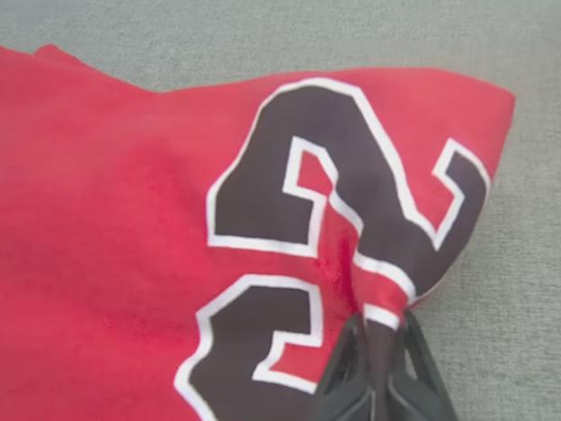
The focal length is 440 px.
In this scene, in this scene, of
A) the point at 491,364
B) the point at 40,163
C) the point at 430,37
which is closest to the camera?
the point at 491,364

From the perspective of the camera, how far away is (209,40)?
0.255 m

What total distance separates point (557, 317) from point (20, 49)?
0.299 meters

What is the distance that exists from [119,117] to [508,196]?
0.140m

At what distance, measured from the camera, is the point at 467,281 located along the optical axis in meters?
0.132

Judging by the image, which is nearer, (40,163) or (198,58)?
(40,163)

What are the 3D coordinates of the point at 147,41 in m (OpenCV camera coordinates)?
(-0.067, -0.086, 0.265)

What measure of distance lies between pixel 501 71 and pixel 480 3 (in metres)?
0.068

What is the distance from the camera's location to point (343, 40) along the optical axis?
0.237 m

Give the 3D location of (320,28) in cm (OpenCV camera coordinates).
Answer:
(2.2, -9.3, 24.8)

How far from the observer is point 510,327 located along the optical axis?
0.120m

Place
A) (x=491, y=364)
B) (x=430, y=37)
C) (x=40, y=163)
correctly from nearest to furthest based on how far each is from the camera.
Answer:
(x=491, y=364)
(x=40, y=163)
(x=430, y=37)

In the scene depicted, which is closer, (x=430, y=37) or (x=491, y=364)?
(x=491, y=364)

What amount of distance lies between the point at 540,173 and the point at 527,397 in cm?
8.7

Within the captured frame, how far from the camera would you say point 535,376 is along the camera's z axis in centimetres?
10.9

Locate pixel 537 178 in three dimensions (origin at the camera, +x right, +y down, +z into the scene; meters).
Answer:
(0.094, -0.013, 0.154)

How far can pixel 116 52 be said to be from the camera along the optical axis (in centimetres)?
26.2

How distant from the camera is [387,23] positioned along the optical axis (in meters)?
0.242

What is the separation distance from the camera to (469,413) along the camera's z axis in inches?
4.24

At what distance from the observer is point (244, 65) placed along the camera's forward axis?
0.233 meters

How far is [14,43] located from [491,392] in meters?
0.304

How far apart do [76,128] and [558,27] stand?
0.731 ft
